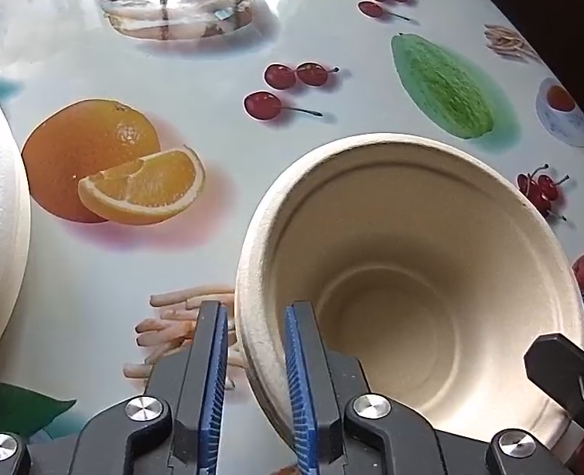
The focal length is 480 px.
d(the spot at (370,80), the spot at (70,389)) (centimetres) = 23
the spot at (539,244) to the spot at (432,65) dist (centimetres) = 18
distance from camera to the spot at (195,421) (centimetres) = 8
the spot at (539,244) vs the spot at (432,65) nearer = spot at (539,244)
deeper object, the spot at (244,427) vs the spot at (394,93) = spot at (394,93)
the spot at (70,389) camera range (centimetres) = 15
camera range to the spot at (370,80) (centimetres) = 27
